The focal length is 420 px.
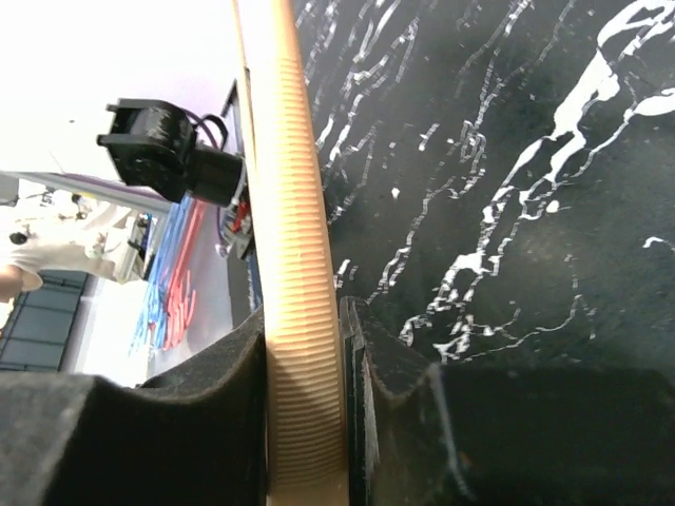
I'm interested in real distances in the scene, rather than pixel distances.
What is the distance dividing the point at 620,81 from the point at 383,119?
147 millimetres

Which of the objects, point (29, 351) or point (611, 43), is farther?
point (29, 351)

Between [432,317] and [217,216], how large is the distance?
17.12 inches

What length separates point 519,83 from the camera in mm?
175

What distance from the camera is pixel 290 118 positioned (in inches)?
4.16

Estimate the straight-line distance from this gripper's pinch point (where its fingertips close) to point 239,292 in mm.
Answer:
295

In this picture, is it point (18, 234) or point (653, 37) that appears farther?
point (18, 234)

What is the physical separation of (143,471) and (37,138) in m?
0.462

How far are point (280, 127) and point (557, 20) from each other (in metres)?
0.136

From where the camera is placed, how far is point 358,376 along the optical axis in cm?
9.6

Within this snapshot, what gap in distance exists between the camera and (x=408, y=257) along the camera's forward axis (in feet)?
0.691

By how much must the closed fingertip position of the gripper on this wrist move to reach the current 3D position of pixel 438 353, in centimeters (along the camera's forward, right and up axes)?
(2.9, 5.1, -2.5)

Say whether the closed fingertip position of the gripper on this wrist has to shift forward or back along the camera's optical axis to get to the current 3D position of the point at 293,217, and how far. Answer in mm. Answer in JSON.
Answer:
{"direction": "back", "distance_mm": 48}

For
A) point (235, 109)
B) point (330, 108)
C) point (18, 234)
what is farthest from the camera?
point (18, 234)

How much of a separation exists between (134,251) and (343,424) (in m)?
1.424

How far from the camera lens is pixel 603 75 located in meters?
0.143

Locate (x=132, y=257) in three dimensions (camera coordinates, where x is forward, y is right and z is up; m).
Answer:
(1.359, -0.678, -0.003)

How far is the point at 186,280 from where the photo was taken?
25.63 inches

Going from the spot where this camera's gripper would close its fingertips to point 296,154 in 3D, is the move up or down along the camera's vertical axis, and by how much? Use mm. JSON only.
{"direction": "up", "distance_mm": 43}

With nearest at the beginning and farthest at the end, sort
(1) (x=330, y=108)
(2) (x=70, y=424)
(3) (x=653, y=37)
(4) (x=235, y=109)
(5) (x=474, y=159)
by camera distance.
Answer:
(2) (x=70, y=424) < (3) (x=653, y=37) < (5) (x=474, y=159) < (1) (x=330, y=108) < (4) (x=235, y=109)

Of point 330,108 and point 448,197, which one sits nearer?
point 448,197

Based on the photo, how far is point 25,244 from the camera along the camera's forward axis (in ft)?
4.042

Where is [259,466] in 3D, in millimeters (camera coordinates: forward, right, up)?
(89, -17, -45)

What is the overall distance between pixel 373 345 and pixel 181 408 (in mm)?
56

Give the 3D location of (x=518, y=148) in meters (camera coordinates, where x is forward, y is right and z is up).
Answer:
(0.168, 0.073, 0.044)

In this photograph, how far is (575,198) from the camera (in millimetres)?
142

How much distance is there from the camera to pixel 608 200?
132 mm
